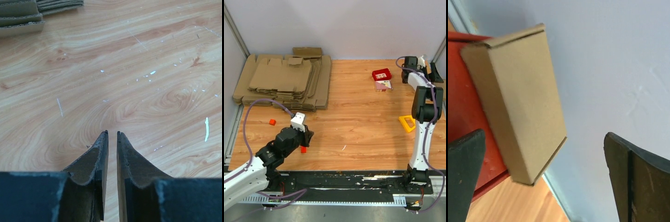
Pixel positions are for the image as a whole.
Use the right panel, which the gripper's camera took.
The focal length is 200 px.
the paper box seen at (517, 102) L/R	Left.
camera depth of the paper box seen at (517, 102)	16 centimetres.
